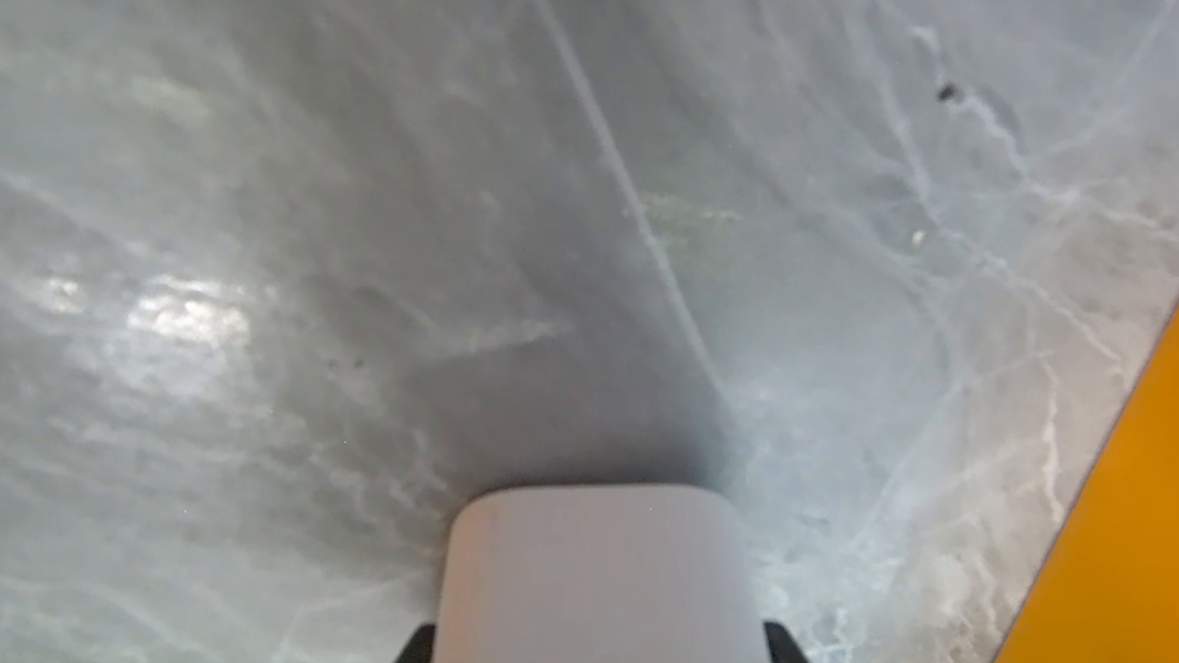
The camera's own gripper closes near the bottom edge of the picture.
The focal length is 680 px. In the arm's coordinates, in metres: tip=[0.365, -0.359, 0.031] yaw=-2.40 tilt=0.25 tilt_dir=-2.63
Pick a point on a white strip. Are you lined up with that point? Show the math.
White strip: pixel (591, 592)
Spot straight below the gripper: (605, 660)
Error right in the picture ≈ -0.003 m
Error up in the picture ≈ 0.023 m
Picture right, in the arm's axes = (cos(yaw), sin(yaw)) = (cos(-2.40), sin(-2.40)) = (-0.737, -0.675)
Picture up, in the arm's axes = (-sin(yaw), cos(yaw)) = (0.675, -0.737)
Move = error right × picture right + error up × picture up = -0.003 × (-0.737, -0.675) + 0.023 × (0.675, -0.737) = (0.018, -0.015) m
Goal = tip + move = (0.365, -0.359) + (0.018, -0.015) = (0.383, -0.374) m
Length of the move = √(0.018² + (-0.015)²) = 0.023 m
Lined up (within 0.02 m)? 0.023 ≥ 0.02, so no
